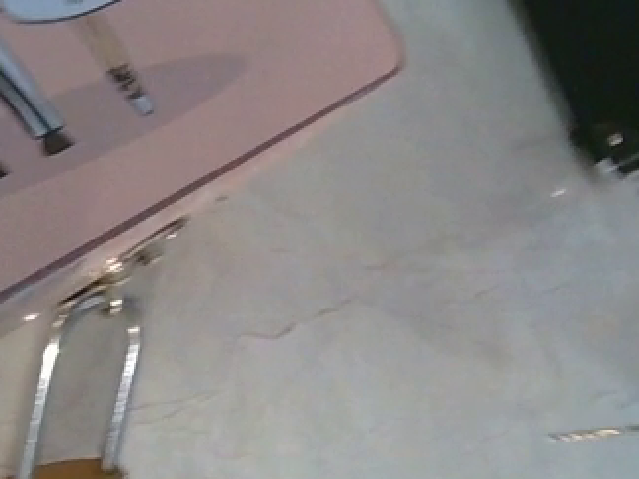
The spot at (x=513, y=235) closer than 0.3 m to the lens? Nope.
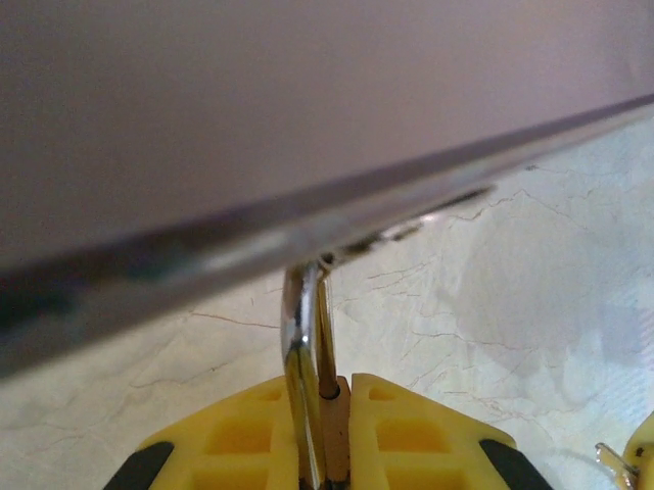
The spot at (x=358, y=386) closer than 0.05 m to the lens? Nope.
